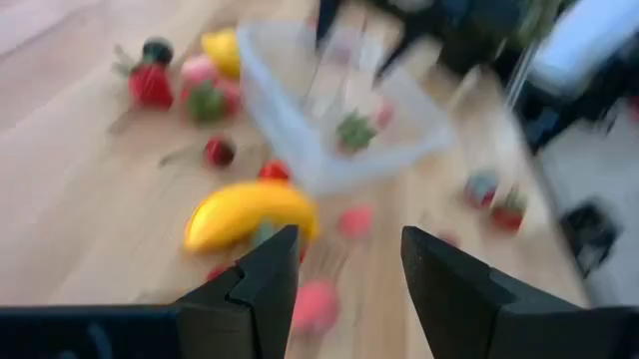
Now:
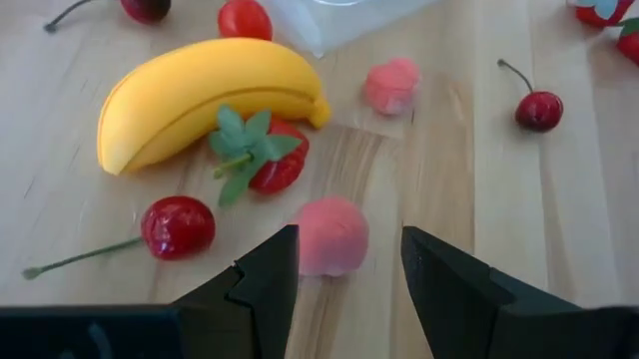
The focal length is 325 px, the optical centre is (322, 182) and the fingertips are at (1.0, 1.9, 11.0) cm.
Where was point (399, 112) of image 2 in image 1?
[360, 239]
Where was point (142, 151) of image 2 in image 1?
[217, 233]
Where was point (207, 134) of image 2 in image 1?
[250, 232]
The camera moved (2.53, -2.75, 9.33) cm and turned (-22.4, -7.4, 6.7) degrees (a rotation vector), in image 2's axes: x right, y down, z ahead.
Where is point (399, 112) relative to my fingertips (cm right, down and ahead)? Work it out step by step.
In image 1: (360, 239)
Lens distortion: small, but the shift is too small to rely on once the turn is undone
Depth ~ 16.6 cm
Right of the camera = (x - centre x) * depth / focal length = (399 - 322) * 16.6 / 325 = 3.9 cm
Down from the camera = (y - centre y) * depth / focal length = (112 - 182) * 16.6 / 325 = -3.6 cm
Offset = (right, down, depth) - fingertips = (3.9, -3.6, 16.6) - (1.0, 1.9, 11.0) = (2.9, -5.5, 5.6) cm
Between the fingers? no
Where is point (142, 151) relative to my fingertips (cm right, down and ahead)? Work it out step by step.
In image 1: (217, 233)
Lens distortion: small
Without the rotation = (217, 233) rotated by (22.4, 7.4, -6.7) degrees = (260, 114)
Disparity in x = 260 - 142 = 118 px
Pixels from centre = 260 - 322 = -62 px
Depth = (focal length * move right - pixels from centre * move ahead) / disparity = (325 * 2.53 - (-62) * 9.33) / 118 = (822.25 - (-578.46)) / 118 = 1400.71 / 118 = 11.9 cm
Right of the camera = (x - centre x) * depth / focal length = (142 - 322) * 11.9 / 325 = -6.6 cm
Down from the camera = (y - centre y) * depth / focal length = (151 - 182) * 11.9 / 325 = -1.1 cm
Offset = (right, down, depth) - fingertips = (-6.6, -1.1, 11.9) - (1.0, 1.9, 11.0) = (-7.6, -3.0, 0.9) cm
Between the fingers? no
